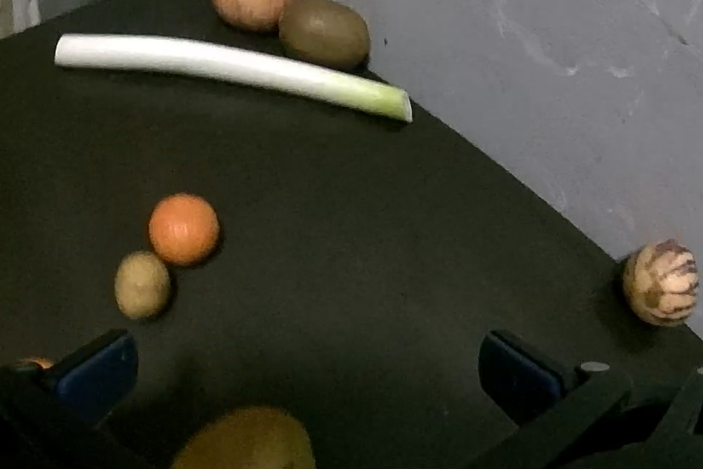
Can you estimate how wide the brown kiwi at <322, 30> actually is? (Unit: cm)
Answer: Approx. 6.5 cm.
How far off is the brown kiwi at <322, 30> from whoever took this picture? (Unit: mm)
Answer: Approx. 356 mm.
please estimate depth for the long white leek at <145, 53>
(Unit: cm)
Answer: Approx. 33.8 cm.
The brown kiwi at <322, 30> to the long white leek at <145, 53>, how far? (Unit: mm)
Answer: Approx. 121 mm.
